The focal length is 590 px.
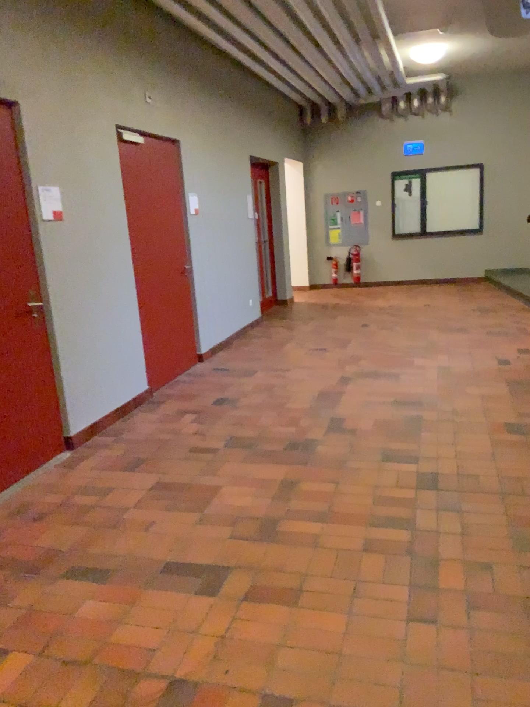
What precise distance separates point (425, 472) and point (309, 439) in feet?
2.72

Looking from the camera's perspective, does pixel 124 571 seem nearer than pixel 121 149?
Yes

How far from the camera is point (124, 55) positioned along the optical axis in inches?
183

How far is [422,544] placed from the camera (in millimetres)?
2486

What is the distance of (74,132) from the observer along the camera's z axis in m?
4.01

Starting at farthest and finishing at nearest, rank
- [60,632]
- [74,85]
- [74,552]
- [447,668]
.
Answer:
[74,85], [74,552], [60,632], [447,668]

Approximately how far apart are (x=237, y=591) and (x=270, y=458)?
1.27 meters

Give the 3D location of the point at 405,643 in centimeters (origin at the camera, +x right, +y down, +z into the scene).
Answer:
(47, 98, 193)

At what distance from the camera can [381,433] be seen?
12.3 feet

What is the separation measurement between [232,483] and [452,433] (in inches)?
56.6

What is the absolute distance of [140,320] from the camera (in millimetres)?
4965

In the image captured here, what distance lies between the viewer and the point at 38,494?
3.21 metres

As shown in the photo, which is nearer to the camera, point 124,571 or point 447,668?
point 447,668

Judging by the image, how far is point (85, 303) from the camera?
4.13 metres

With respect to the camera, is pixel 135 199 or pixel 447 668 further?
pixel 135 199

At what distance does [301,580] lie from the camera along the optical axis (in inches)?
90.8

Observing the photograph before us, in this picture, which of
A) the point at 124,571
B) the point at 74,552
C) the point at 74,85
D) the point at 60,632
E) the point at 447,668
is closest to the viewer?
the point at 447,668

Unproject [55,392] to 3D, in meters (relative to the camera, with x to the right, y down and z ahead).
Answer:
(-1.33, 0.30, 3.74)

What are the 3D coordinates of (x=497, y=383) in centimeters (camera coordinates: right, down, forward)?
(181, 30, 454)

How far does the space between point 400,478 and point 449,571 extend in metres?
0.85

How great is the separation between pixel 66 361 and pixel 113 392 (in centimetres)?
68

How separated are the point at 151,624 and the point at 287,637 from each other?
0.50m

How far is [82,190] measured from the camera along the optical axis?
13.5 ft
